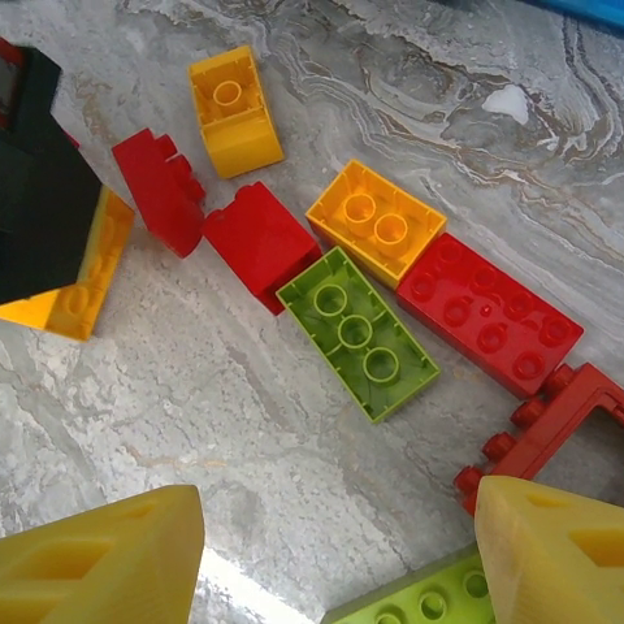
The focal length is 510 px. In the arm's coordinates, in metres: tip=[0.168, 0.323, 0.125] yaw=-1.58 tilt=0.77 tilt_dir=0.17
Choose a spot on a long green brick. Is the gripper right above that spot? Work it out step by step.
Long green brick: at (362, 338)
Where the gripper would land: (388, 488)
Offset right in the image ≈ -0.007 m
Offset up in the image ≈ 0.057 m
Image right, in the arm's axes = (cos(yaw), sin(yaw)) = (cos(-1.58), sin(-1.58)) = (-0.009, -1.000)
Image up, in the arm's axes = (-sin(yaw), cos(yaw)) = (1.000, -0.009)
Move = offset right × image right + offset up × image up = -0.007 × (-0.009, -1.000) + 0.057 × (1.000, -0.009) = (0.057, 0.006) m
Target = tip + move = (0.168, 0.323) + (0.057, 0.006) = (0.225, 0.329) m
Length of the move = √(0.057² + 0.006²) = 0.057 m
Lined up (within 0.02 m)? 0.057 ≥ 0.02, so no
